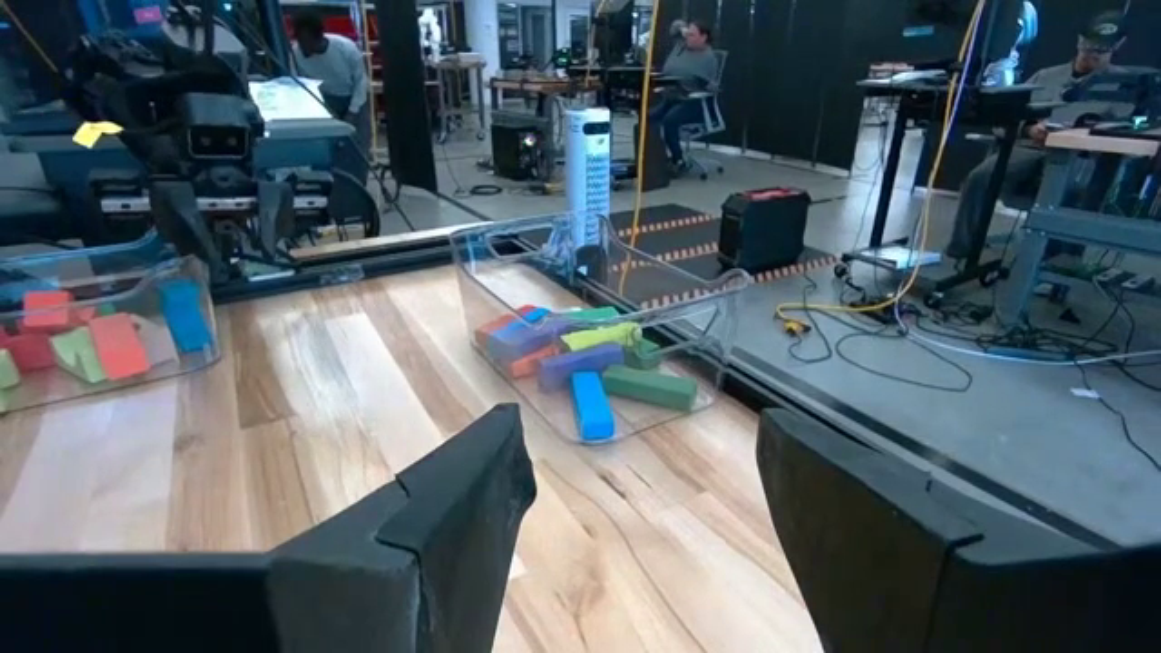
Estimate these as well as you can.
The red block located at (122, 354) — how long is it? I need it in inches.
close to 2.1 inches

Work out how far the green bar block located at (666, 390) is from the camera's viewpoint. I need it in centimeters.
Looks like 47.9 centimeters.

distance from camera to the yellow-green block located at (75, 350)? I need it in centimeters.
It's 49.7 centimeters away.

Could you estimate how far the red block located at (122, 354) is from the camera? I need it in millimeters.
502 millimeters or so.

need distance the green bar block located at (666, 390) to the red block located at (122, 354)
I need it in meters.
roughly 0.467 meters

